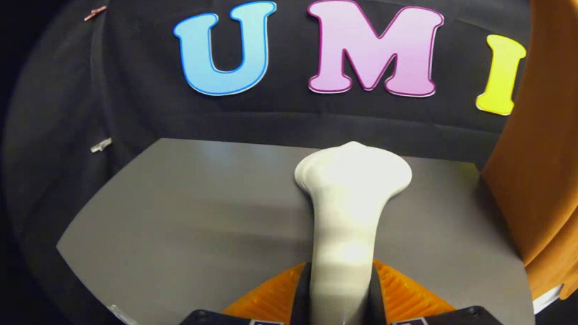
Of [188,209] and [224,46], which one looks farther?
[224,46]

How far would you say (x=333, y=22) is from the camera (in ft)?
1.521

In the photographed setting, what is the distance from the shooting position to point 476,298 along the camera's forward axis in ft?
0.325

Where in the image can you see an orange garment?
[577, 138]

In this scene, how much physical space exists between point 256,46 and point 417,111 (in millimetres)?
481

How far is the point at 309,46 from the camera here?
0.515 metres

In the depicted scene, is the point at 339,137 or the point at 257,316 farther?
the point at 339,137

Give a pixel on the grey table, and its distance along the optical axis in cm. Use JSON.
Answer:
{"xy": [187, 222], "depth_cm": 21.3}

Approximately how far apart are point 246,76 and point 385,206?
21.93 inches

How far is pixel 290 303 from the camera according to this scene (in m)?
0.090

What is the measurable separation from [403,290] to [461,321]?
0.149ft

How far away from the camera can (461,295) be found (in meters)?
0.107

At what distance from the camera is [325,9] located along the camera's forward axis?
1.463ft

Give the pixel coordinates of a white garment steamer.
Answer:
[344,222]

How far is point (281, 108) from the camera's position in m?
0.632

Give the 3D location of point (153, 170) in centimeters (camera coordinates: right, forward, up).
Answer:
(-20.0, 29.5, -1.2)

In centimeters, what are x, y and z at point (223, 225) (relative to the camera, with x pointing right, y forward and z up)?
(-6.4, 20.3, -6.5)

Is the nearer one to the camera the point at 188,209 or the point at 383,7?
the point at 188,209

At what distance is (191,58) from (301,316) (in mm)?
732

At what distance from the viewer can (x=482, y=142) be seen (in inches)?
21.45
